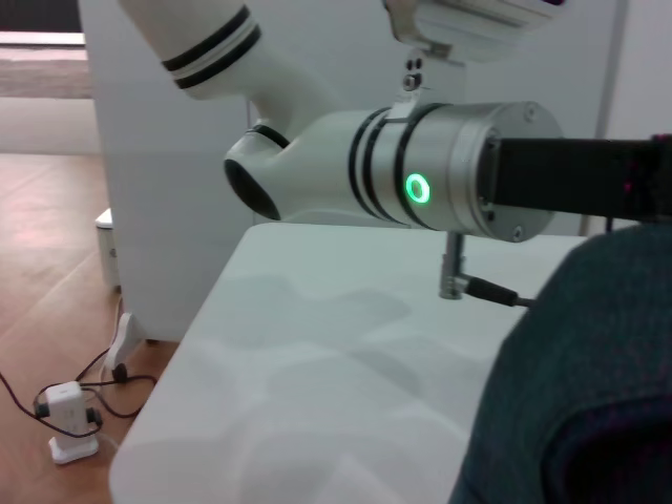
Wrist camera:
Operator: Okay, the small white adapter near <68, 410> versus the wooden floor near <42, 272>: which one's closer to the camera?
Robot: The small white adapter.
